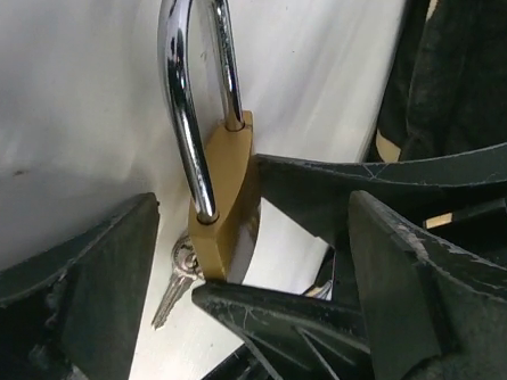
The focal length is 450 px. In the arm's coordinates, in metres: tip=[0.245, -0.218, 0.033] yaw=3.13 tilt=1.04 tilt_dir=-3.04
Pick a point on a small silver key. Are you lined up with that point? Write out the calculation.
Small silver key: pixel (185, 265)
Going straight down, the gripper lands at: (180, 168)
Offset right in the picture ≈ -0.010 m
Offset up in the picture ≈ -0.050 m
Picture right, in the arm's axes = (cos(yaw), sin(yaw)) = (cos(3.13), sin(3.13)) = (-1.000, 0.012)
Picture up, in the arm's axes = (-sin(yaw), cos(yaw)) = (-0.012, -1.000)
Move = offset right × picture right + offset up × picture up = -0.010 × (-1.000, 0.012) + (-0.050) × (-0.012, -1.000) = (0.011, 0.050) m
Target = tip + move = (0.245, -0.218) + (0.011, 0.050) = (0.256, -0.168) m
Distance to move = √(0.011² + 0.050²) = 0.051 m
Lined up (within 0.02 m)? 0.051 ≥ 0.02, so no
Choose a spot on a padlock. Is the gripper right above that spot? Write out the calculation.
Padlock: pixel (222, 176)
Going straight down, the gripper lands at: (180, 168)
Offset right in the picture ≈ 0.001 m
Offset up in the picture ≈ 0.004 m
Picture right, in the arm's axes = (cos(yaw), sin(yaw)) = (cos(3.13), sin(3.13)) = (-1.000, 0.012)
Picture up, in the arm's axes = (-sin(yaw), cos(yaw)) = (-0.012, -1.000)
Move = offset right × picture right + offset up × picture up = 0.001 × (-1.000, 0.012) + 0.004 × (-0.012, -1.000) = (-0.001, -0.004) m
Target = tip + move = (0.245, -0.218) + (-0.001, -0.004) = (0.244, -0.222) m
Distance to move = √((-0.001)² + (-0.004)²) = 0.004 m
Lined up (within 0.02 m)? 0.004 < 0.02, so yes
